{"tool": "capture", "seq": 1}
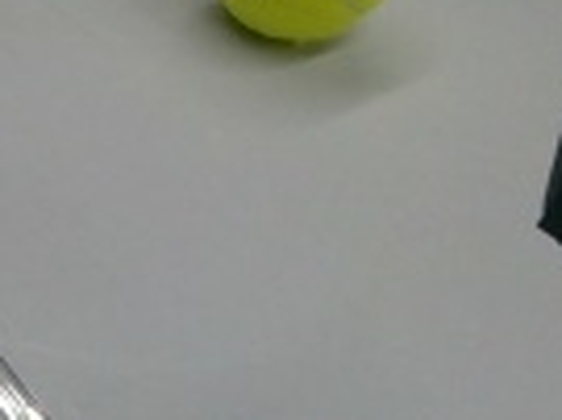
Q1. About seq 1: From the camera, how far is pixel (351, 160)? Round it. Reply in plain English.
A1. Seen from the camera, pixel (351, 160) lies at a depth of 29 centimetres.

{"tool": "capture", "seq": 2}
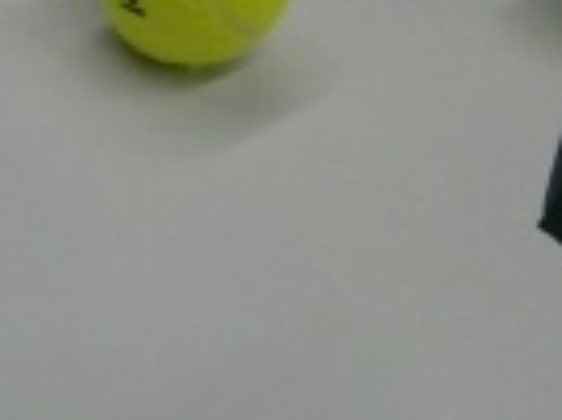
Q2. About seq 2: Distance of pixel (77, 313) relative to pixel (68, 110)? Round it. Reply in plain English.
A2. Going straight from pixel (68, 110) to pixel (77, 313) covers 8 centimetres.

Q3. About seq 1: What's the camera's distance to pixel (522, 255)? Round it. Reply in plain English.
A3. Measured from the camera, pixel (522, 255) is 28 centimetres away.

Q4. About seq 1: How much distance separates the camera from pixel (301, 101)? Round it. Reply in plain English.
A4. Pixel (301, 101) sits 31 centimetres from the camera.

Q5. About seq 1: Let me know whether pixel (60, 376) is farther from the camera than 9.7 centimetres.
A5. Yes.

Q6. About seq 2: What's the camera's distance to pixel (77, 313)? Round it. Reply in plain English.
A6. Seen from the camera, pixel (77, 313) lies at a depth of 23 centimetres.

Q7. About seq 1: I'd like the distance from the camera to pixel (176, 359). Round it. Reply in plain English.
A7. Relative to the camera, pixel (176, 359) sits at a depth of 22 centimetres.

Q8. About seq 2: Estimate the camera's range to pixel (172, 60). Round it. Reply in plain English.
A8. The estimated depth of pixel (172, 60) from the camera is 30 centimetres.

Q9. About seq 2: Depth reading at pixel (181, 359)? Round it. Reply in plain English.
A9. The distance from the camera to pixel (181, 359) is 23 centimetres.

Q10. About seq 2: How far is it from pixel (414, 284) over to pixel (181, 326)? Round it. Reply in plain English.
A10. Taking depth into account, pixel (414, 284) and pixel (181, 326) are 7 centimetres apart.

